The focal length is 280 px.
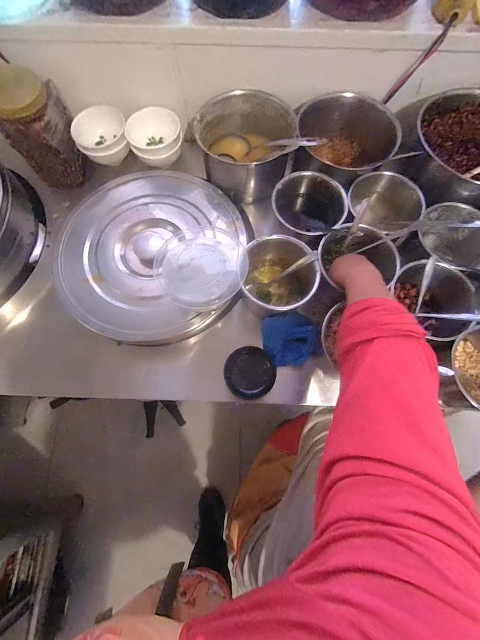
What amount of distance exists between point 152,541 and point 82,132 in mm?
1297

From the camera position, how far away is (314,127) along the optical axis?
62.1 centimetres

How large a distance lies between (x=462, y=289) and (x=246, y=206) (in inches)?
17.13

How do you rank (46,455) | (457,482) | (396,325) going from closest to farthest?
(457,482)
(396,325)
(46,455)

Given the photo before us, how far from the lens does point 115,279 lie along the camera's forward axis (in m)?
0.529

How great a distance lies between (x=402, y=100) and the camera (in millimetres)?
572

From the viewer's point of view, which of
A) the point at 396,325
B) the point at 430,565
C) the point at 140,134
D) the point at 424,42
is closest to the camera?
the point at 430,565

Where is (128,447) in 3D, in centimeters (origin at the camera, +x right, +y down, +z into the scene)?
(-46.4, 52.8, 115.3)

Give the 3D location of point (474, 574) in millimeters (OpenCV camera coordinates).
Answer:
(138, 150, 164)

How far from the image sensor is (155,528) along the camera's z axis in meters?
1.046

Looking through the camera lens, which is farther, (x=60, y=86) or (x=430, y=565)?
(x=60, y=86)

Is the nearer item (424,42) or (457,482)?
(457,482)

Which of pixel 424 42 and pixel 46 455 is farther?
pixel 46 455

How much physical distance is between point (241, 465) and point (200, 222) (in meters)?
0.984

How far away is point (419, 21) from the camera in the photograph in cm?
48.9

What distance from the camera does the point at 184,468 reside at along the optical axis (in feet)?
3.742

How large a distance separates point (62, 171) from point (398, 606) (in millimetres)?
794

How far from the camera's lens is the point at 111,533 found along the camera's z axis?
1024 millimetres

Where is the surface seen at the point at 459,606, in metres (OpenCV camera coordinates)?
(0.115, 0.150, 0.145)

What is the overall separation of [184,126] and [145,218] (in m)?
0.253

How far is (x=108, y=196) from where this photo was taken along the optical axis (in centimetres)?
58.7

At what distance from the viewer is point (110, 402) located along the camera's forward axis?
1.175 metres

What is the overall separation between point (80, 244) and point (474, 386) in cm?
77.3
